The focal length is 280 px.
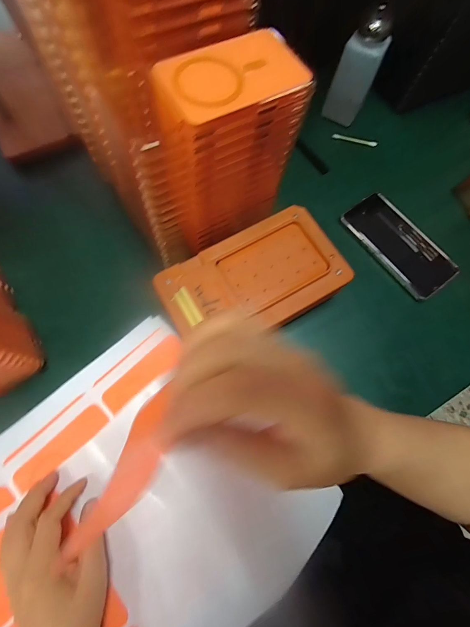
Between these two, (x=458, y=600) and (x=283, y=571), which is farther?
(x=458, y=600)

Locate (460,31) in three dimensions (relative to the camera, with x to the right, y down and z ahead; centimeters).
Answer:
(29.8, -37.4, 37.0)

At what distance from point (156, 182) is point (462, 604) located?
60.9 cm

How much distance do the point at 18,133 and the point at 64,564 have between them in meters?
0.554

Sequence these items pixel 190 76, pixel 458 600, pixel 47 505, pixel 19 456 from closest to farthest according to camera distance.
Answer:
pixel 190 76 → pixel 47 505 → pixel 19 456 → pixel 458 600

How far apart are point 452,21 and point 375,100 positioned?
0.128 meters

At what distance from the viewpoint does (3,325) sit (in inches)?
11.24

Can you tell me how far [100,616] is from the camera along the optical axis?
253 mm

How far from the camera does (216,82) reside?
0.704 feet

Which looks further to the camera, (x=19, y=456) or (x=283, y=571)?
(x=19, y=456)

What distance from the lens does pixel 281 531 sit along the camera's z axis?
0.939ft

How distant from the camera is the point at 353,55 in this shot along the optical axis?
37.6 cm

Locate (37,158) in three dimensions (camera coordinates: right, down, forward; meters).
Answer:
(-0.314, -0.248, 0.441)

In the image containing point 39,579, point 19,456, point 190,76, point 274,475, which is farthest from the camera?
point 19,456

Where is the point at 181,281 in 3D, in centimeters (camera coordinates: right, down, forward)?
(-5.8, -3.6, 30.4)

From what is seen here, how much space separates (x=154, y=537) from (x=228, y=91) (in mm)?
409

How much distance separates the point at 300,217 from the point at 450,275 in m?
0.230

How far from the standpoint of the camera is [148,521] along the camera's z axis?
11.35 inches

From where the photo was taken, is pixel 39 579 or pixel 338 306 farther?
pixel 338 306

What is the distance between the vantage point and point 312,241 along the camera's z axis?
325 millimetres

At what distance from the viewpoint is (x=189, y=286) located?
0.301 m

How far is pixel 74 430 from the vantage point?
12.53 inches

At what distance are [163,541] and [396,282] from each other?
0.411 meters
